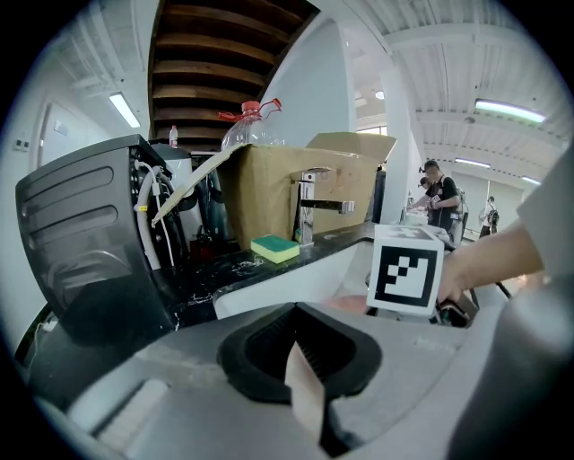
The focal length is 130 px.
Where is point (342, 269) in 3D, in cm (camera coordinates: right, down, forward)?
(14.3, 10.3, 35.2)

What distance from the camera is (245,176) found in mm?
295

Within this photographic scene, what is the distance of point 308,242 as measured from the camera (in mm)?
320

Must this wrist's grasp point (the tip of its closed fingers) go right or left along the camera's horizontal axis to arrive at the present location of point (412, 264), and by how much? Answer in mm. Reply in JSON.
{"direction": "right", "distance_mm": 96}

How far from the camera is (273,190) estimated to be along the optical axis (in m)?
0.294

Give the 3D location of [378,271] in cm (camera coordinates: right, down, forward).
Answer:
(7.9, 3.5, 10.6)

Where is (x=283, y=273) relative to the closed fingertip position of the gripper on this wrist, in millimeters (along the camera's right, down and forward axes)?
(-19, 18, 122)

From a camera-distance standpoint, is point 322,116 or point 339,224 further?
point 322,116

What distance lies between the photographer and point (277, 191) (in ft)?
0.984

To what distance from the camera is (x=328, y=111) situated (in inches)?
29.80

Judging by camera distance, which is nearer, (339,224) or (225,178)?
(225,178)

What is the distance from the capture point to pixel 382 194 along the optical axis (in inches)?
51.02

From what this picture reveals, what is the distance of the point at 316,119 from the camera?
85.3 cm

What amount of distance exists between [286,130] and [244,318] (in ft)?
4.892

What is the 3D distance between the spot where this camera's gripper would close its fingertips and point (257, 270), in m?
0.125

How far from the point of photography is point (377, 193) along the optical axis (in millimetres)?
1314

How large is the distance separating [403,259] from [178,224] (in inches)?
36.67

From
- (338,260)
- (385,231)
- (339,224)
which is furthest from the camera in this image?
(339,224)

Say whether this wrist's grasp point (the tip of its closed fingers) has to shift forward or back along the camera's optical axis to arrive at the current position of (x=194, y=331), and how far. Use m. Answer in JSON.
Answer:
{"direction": "back", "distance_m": 0.057}

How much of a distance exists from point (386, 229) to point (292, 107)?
1.478m

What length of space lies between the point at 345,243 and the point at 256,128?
0.438 m

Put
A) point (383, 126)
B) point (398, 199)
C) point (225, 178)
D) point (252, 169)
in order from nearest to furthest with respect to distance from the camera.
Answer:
1. point (252, 169)
2. point (225, 178)
3. point (398, 199)
4. point (383, 126)

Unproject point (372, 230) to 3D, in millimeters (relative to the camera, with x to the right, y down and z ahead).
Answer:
(320, -9, 480)

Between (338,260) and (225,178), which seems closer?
(338,260)

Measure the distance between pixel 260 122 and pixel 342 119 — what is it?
669mm

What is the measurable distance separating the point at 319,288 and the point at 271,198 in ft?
0.792

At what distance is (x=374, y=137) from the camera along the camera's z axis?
0.571 m
